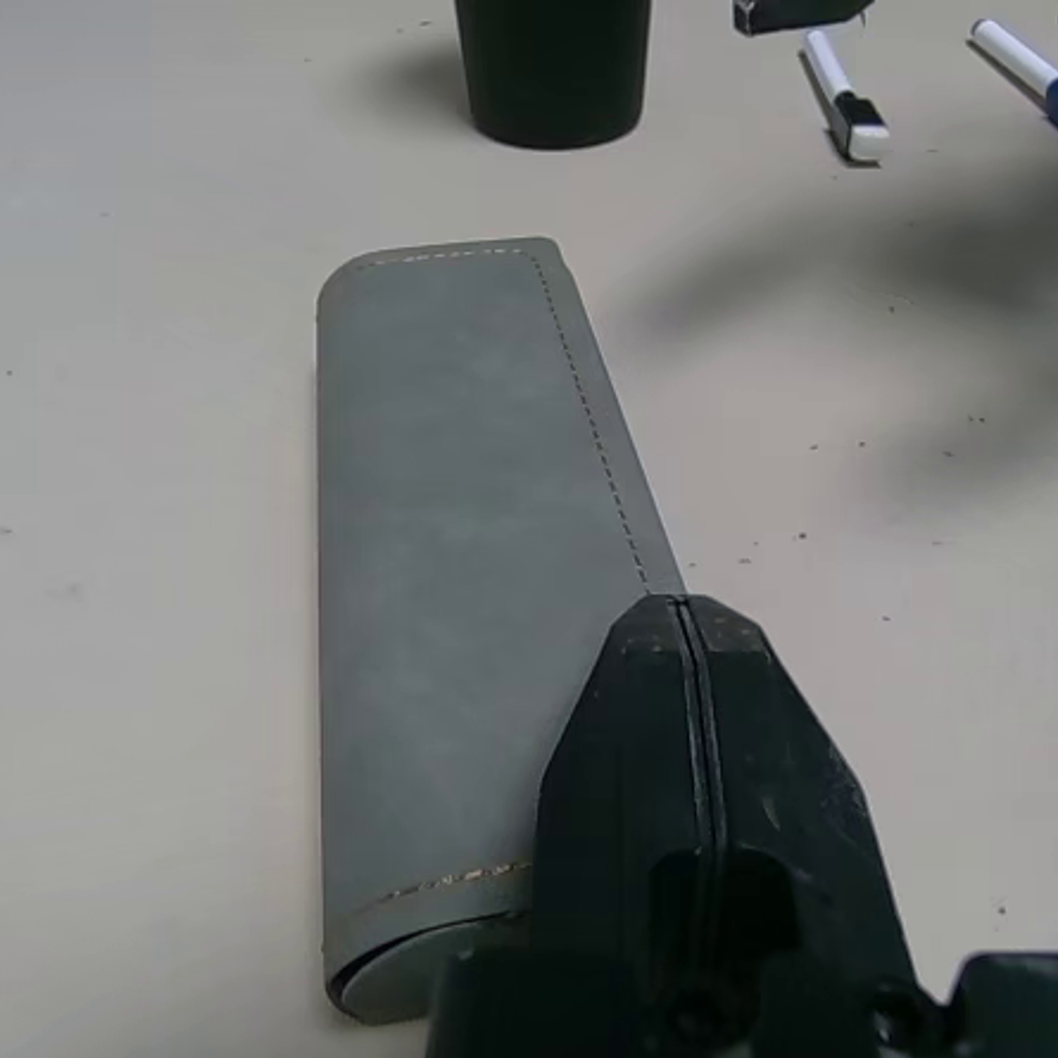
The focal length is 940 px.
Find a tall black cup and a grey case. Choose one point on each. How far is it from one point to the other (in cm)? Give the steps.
Tall black cup: at (552, 65), depth ≈ 29.0 cm
Grey case: at (490, 529), depth ≈ 14.7 cm
Offset in the image plane ≈ 15.1 cm
Depth offset = 29.0 − 14.7 = 14.3 cm
Distance = √(offset in the image plane² + depth offset²) = √(15.1² + 14.3²) = 20.8 cm
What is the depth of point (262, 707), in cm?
15.3
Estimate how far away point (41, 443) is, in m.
0.203
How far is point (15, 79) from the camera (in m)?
0.357
